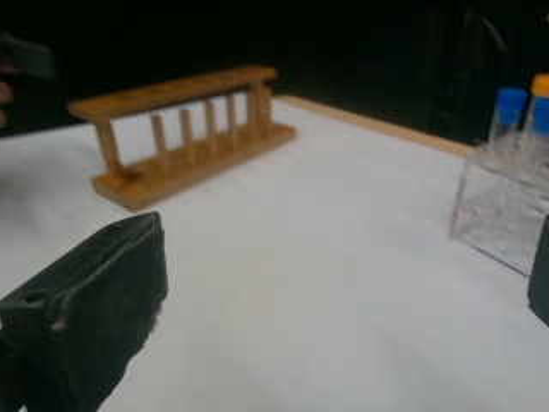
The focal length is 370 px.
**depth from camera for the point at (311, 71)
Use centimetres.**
163.7 centimetres

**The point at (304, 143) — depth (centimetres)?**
48.2 centimetres

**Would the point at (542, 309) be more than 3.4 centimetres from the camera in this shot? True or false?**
true

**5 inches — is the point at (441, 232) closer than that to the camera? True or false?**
false

